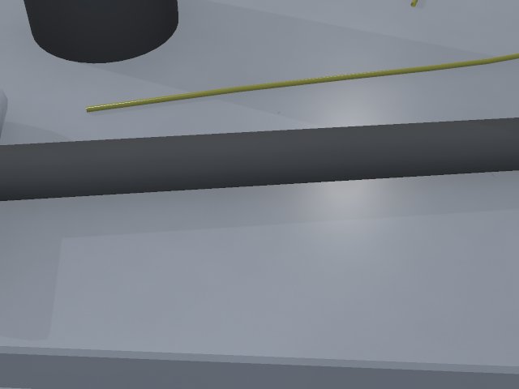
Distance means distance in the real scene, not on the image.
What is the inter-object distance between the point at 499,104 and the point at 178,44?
18.3 cm

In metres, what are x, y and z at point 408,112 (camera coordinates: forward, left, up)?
(0.374, -0.078, 0.043)

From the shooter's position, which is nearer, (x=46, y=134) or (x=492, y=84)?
(x=46, y=134)

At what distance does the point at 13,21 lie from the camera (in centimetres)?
43.1

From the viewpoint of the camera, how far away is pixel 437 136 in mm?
322

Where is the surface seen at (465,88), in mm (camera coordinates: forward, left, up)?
(389, -112, 58)

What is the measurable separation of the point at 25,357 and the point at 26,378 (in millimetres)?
15

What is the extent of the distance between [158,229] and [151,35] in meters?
0.140

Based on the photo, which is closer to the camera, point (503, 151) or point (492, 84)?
point (503, 151)

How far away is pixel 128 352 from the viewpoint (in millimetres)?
270

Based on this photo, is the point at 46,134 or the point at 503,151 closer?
the point at 503,151

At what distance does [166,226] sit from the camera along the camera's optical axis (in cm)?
31.5

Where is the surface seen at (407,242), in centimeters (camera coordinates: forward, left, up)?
(31.0, -6.4, -2.1)

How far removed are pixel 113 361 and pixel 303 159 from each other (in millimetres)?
118

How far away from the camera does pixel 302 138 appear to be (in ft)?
1.048

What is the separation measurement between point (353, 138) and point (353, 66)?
3.75 inches

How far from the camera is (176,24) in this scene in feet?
1.399

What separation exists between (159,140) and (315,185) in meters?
0.076

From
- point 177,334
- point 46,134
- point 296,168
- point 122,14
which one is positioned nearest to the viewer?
point 177,334

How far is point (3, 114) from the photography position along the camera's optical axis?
348mm

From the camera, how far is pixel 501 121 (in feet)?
1.080

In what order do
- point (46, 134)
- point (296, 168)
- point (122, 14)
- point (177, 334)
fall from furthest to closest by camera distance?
point (122, 14), point (46, 134), point (296, 168), point (177, 334)

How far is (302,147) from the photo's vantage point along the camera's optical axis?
0.317 m
